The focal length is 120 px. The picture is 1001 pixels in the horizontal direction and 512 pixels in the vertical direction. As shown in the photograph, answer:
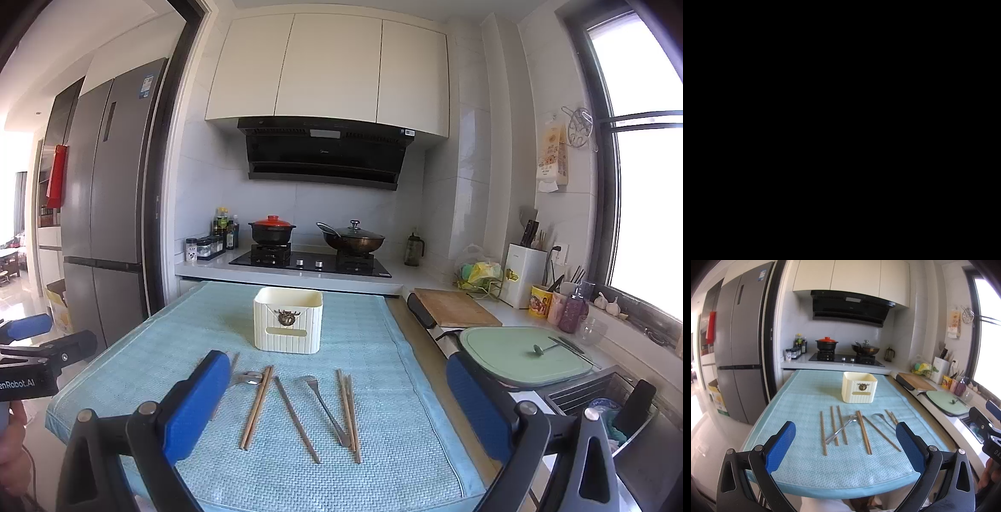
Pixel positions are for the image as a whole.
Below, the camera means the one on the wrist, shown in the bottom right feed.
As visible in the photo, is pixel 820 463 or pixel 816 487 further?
pixel 820 463

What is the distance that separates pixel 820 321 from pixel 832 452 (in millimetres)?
1458

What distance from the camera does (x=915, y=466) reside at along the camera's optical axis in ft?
0.204

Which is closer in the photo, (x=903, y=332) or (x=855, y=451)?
(x=855, y=451)

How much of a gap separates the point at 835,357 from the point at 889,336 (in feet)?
2.682

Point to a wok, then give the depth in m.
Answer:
(865, 349), 1.143 m

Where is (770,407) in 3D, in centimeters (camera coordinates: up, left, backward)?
(-9.1, 34.6, -48.0)

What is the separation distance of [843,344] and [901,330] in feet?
2.513

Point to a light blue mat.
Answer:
[807, 395]

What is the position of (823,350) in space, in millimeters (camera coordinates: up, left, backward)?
(390, 218, -1193)

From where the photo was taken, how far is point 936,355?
3.075 ft

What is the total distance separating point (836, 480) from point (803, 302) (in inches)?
67.05

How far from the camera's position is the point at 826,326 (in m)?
1.355

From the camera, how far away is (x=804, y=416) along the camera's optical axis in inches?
18.46

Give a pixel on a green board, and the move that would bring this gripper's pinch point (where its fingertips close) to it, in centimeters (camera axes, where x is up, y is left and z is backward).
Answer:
(946, 402), offset (-5.4, -62.9, -40.7)

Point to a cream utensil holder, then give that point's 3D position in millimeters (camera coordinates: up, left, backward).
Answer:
(859, 387), at (2, -67, -567)

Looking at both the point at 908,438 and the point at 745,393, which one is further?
the point at 745,393

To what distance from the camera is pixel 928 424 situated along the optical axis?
0.479 m

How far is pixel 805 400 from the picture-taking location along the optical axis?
22.69 inches

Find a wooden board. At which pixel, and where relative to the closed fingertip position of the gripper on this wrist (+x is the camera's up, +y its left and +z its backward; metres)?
(916,381), offset (0.091, -0.548, -0.679)

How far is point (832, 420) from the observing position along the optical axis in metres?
0.471

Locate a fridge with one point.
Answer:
(739, 347)

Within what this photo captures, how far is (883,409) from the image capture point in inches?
22.65
